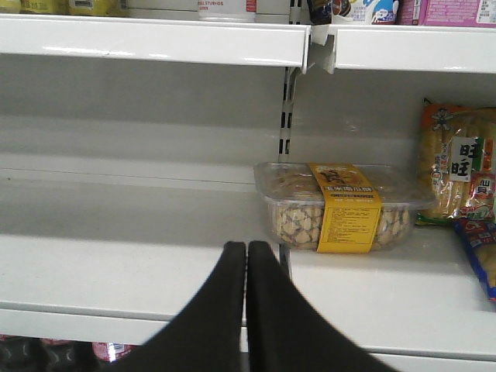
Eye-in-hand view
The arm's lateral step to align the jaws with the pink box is 19.6 cm right.
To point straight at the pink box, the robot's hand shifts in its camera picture up.
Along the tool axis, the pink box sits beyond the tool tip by 27.5 cm.
